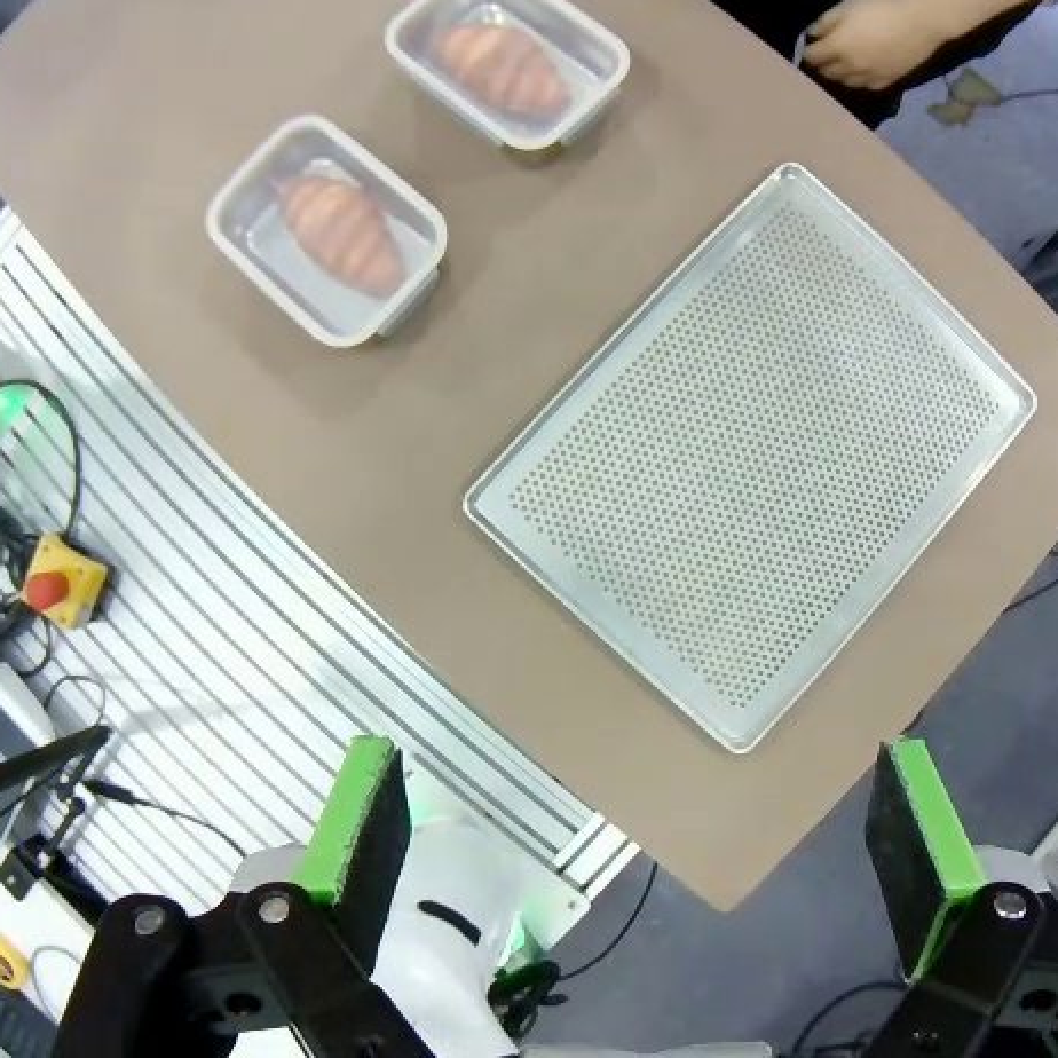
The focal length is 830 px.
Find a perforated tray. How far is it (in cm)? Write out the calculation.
Position in the image: (749, 463)
Opposite edges: (620, 327), (896, 579)
Size in the image = √((896 − 620)² + (579 − 327)²) = 374 px
Actual size ≈ 30.6 cm
Distance = focal length × actual size / size in the image = 830 × 30.6 / 374 = 67.9 cm
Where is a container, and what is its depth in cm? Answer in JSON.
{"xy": [342, 314], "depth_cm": 64.2}
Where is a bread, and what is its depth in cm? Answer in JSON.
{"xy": [337, 223], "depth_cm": 60.2}
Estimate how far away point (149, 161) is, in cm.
63.2
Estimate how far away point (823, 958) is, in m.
1.571
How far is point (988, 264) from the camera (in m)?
0.678
